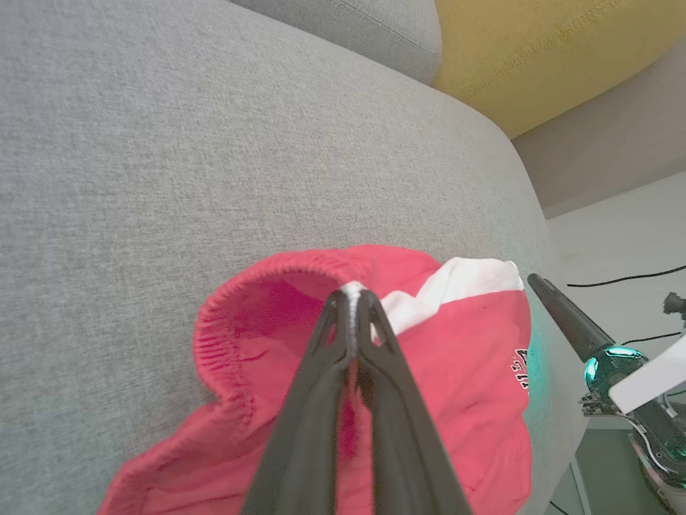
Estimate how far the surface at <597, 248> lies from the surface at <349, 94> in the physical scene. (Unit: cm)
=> The 3D distance between the surface at <349, 94> and the surface at <597, 248> comes to 93.4 centimeters.
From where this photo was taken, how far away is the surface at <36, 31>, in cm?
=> Seen from the camera, the surface at <36, 31> lies at a depth of 16.5 centimeters.
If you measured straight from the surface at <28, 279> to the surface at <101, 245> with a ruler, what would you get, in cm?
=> The actual distance between the surface at <28, 279> and the surface at <101, 245> is close to 2.8 centimeters.
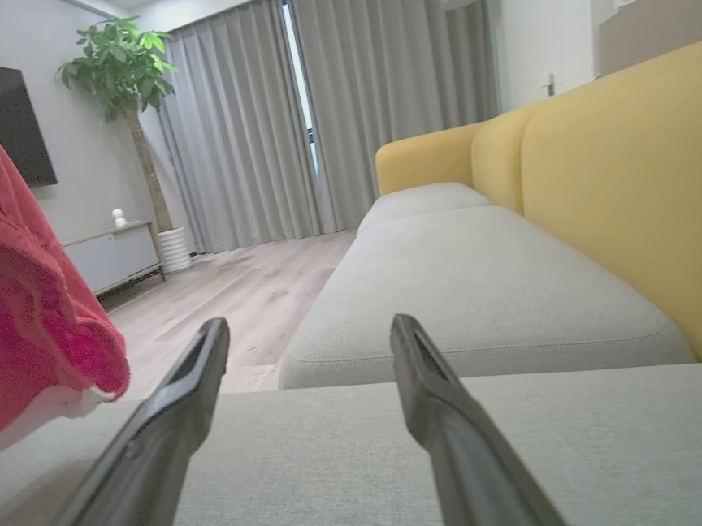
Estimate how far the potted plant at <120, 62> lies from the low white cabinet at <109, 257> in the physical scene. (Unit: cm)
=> The 3D distance between the low white cabinet at <109, 257> and the potted plant at <120, 62> comes to 146.6 centimeters.
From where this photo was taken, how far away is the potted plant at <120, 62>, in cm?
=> Seen from the camera, the potted plant at <120, 62> lies at a depth of 280.6 centimeters.
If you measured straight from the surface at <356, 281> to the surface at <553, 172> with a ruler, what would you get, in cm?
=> The actual distance between the surface at <356, 281> and the surface at <553, 172> is close to 64.6 centimeters.
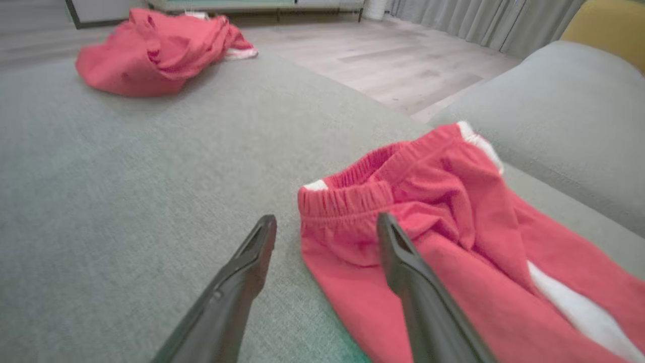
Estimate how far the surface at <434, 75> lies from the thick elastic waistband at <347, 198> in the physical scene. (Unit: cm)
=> The 3D distance between the thick elastic waistband at <347, 198> and the surface at <434, 75> comes to 191.5 centimeters.
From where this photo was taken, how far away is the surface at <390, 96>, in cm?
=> Seen from the camera, the surface at <390, 96> lies at a depth of 131.4 centimeters.
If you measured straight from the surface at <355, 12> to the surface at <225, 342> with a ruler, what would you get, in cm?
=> The actual distance between the surface at <355, 12> and the surface at <225, 342> is close to 348.1 centimeters.
